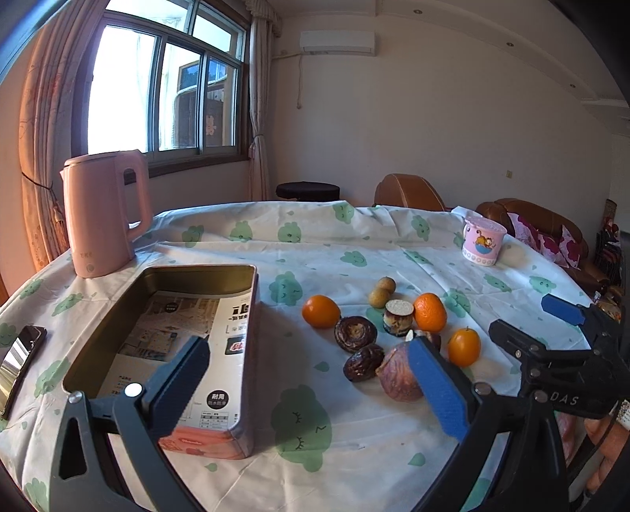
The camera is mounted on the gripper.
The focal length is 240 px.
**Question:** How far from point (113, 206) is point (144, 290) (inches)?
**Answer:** The real-world distance between point (144, 290) and point (113, 206) is approximately 7.9in.

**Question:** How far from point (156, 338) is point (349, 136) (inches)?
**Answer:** The real-world distance between point (349, 136) and point (156, 338) is approximately 99.9in.

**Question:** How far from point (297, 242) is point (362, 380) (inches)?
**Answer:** The real-world distance between point (362, 380) and point (297, 242) is approximately 12.5in.

